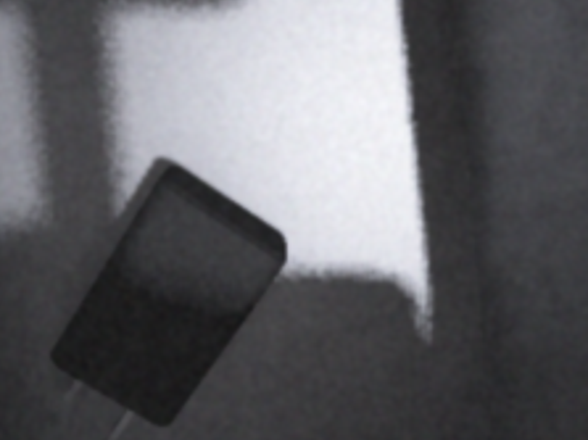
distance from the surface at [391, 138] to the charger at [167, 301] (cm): 5.6
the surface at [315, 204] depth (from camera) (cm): 16.4
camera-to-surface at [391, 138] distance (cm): 16.1
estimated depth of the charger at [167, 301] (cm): 15.0
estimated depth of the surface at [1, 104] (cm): 15.9
